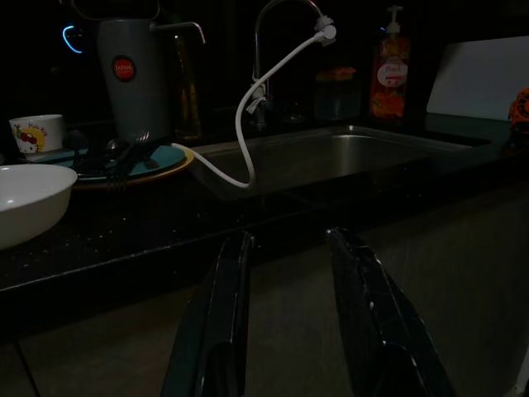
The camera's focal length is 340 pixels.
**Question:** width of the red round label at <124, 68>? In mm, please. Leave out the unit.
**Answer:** 40

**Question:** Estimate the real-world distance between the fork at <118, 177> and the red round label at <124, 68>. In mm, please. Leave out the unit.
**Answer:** 315

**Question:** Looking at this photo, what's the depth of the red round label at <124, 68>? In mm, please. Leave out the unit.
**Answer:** 619

